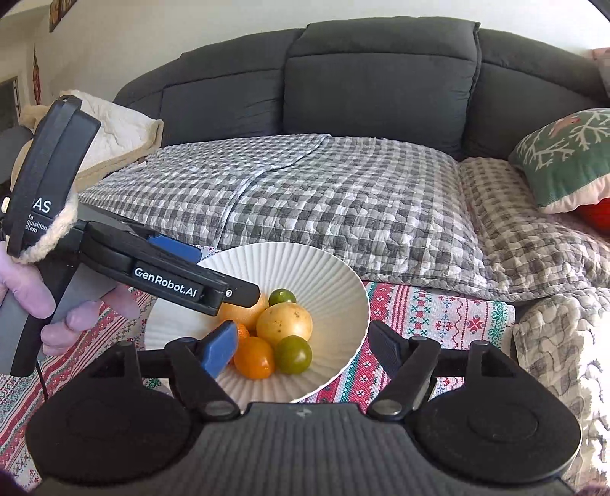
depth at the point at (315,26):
74.6 cm.
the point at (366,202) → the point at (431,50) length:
56.9 cm.
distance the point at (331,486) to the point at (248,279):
29.2 cm.
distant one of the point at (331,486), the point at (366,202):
The point at (366,202).
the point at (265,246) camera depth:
33.5 cm.
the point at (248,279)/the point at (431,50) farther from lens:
The point at (431,50).
